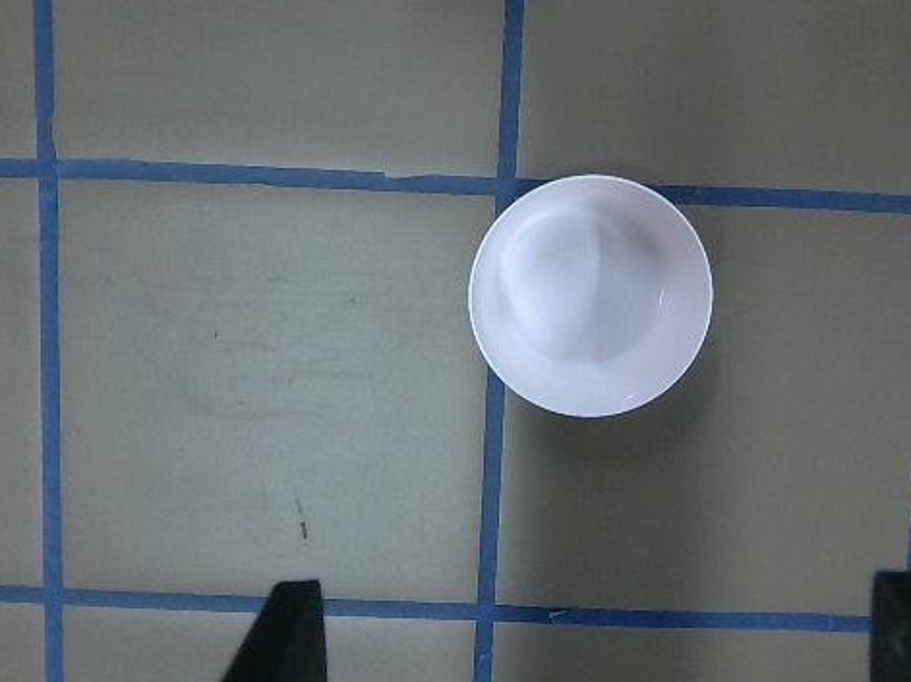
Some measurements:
Q1. The pink bowl at pixel [590, 294] width? A rough figure will do.
A1. 120 millimeters

Q2. From where this photo was taken, how far away is the pink bowl at pixel [590, 294]? A rough figure will do.
A2. 479 millimeters

